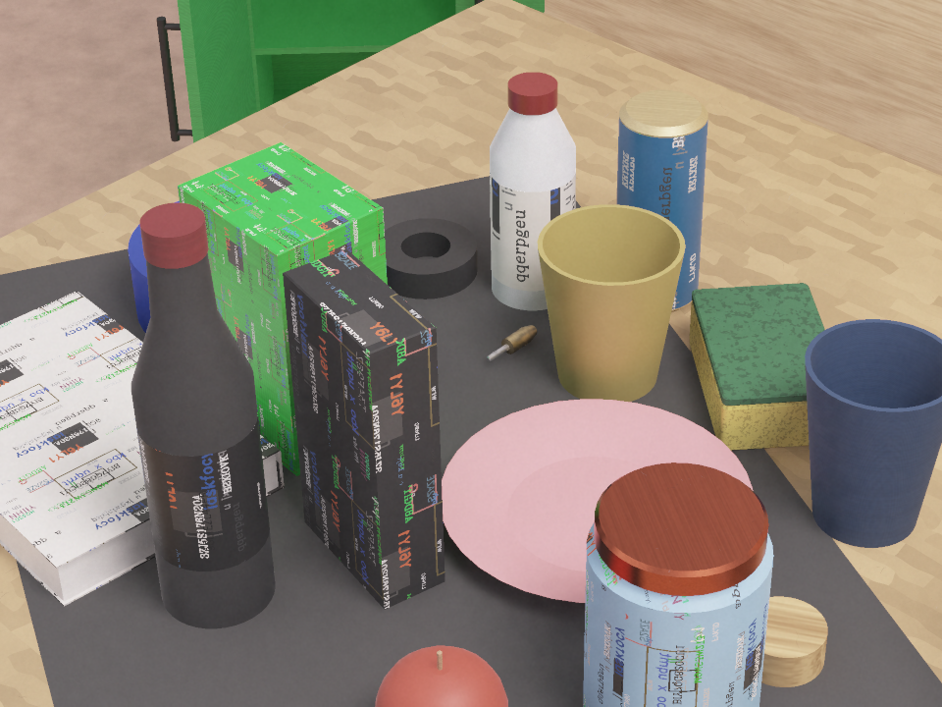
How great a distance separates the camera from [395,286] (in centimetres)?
128.1

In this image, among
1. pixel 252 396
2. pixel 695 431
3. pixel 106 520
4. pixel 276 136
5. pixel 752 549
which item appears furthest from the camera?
pixel 276 136

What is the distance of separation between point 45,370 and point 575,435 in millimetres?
312

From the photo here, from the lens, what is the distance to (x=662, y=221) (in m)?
1.175

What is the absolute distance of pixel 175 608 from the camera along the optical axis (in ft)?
3.422

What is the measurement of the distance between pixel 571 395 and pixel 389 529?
0.212 m

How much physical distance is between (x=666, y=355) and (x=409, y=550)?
26.1cm

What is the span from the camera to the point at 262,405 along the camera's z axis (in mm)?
1136

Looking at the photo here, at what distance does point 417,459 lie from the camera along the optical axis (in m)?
1.007

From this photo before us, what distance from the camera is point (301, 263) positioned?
3.493ft

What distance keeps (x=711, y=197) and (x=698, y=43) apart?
10.30 inches

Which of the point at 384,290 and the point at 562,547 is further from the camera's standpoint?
the point at 562,547

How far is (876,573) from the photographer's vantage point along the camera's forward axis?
1.067 m

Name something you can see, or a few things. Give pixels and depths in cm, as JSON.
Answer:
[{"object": "plug", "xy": [514, 342], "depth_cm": 122.5}, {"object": "cup", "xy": [609, 317], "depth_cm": 113.9}]

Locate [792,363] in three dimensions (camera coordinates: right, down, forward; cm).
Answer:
(18.4, 0.6, 115.1)

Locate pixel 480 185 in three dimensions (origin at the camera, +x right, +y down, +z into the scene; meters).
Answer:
(0.006, -0.116, 1.389)

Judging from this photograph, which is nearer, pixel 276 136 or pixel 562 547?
pixel 562 547

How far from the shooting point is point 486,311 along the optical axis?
1267mm
